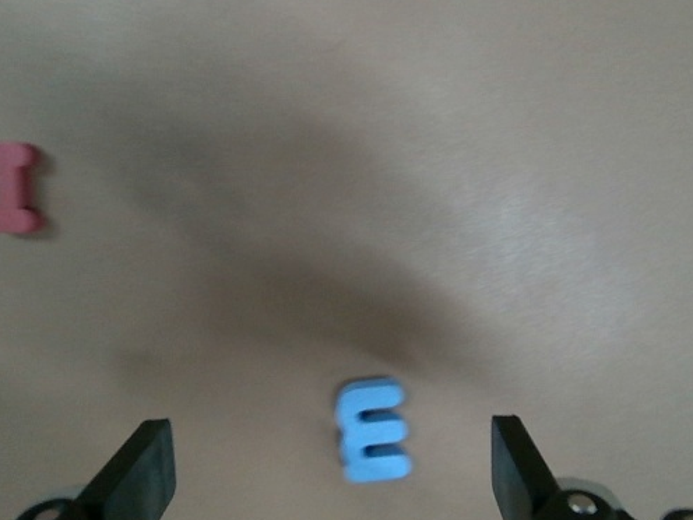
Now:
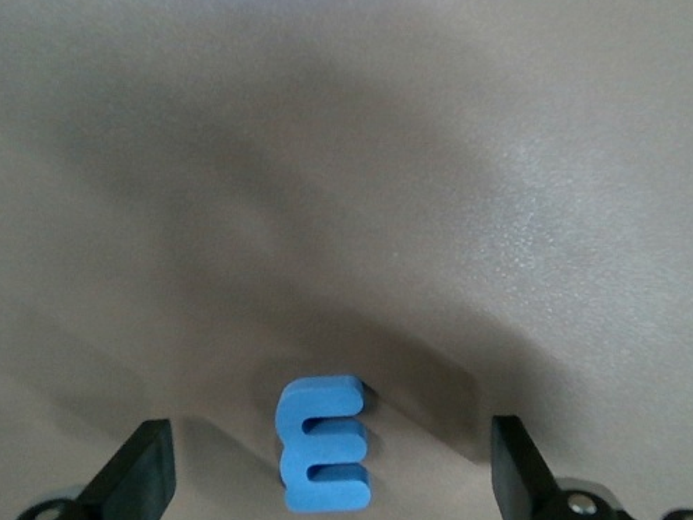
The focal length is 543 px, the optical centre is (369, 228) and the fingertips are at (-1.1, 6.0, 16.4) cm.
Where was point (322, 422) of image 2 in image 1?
[372, 413]
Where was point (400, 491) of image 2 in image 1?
[431, 463]
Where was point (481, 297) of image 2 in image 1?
[482, 316]
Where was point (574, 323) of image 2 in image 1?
[551, 332]
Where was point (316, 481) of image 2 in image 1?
[368, 458]
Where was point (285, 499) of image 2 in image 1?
[345, 473]
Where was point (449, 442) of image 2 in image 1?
[466, 426]
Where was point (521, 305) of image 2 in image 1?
[512, 320]
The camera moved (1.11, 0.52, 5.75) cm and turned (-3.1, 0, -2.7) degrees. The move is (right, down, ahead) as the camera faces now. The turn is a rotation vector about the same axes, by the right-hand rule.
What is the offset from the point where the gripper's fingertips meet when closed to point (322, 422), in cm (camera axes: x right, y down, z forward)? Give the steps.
Match in image 1: (372, 413)
Lens distortion: small
With the camera's turn undone = (372, 413) rotated by (3.1, 0, 2.7) degrees = (364, 381)
Parallax in x = 364 - 322 = 42 px
Pixels from centre = 364 - 369 = -5 px
Depth = (focal length * move right - pixels from centre * move ahead) / parallax = (543 * 1.11 - (-5) * 5.75) / 42 = (602.73 - (-28.75)) / 42 = 631.48 / 42 = 15.0 cm
Right of the camera = (x - centre x) * depth / focal length = (322 - 369) * 15.0 / 543 = -1.3 cm
Down from the camera = (y - centre y) * depth / focal length = (422 - 228) * 15.0 / 543 = 5.4 cm
Offset = (right, down, depth) - fingertips = (-1.3, 5.4, 15.0) - (-1.1, 6.0, 16.4) = (-0.2, -0.6, -1.4) cm
Between the fingers? yes
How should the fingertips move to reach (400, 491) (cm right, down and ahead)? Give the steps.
Match in image 1: (431, 463)
Lens distortion: small
With the camera's turn undone = (431, 463) rotated by (3.1, 0, 2.7) degrees = (419, 431)
Parallax in y = 431 - 491 = -60 px
Pixels from centre = 431 - 228 = 203 px
Depth = (focal length * move down - pixels from centre * move ahead) / parallax = (543 * 0.52 - 203 * 5.75) / (-60) = (282.36 - 1167.25) / (-60) = -884.89 / (-60) = 14.7 cm
Right of the camera = (x - centre x) * depth / focal length = (400 - 369) * 14.7 / 543 = 0.8 cm
Down from the camera = (y - centre y) * depth / focal length = (491 - 228) * 14.7 / 543 = 7.1 cm
Offset = (right, down, depth) - fingertips = (0.8, 7.1, 14.7) - (-1.1, 6.0, 16.4) = (1.9, 1.1, -1.7) cm
Between the fingers? maybe
